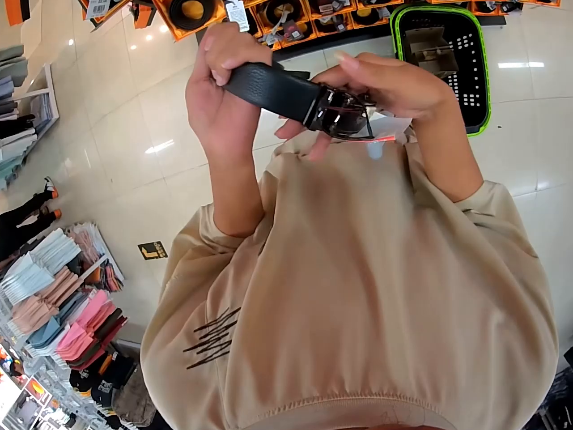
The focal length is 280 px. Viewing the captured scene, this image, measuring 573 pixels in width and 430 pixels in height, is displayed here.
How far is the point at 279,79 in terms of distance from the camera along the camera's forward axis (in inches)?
8.23

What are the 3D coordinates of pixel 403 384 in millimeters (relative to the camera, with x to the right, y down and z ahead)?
(80, 123, 158)

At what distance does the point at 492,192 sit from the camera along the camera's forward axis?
0.302 m

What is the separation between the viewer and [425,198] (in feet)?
1.227

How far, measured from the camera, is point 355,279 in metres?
0.239

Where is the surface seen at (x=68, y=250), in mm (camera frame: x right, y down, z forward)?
(-1638, 279, 1573)

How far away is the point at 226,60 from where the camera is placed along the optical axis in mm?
187

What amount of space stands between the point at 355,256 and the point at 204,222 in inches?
9.59

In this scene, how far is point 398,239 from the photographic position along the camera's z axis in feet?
0.896

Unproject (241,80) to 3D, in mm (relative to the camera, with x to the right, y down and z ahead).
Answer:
(-40, -113, 214)

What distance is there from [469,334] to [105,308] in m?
2.434

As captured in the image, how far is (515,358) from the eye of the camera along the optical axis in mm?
158

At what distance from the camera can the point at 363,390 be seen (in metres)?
0.162

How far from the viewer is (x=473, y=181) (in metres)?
0.294
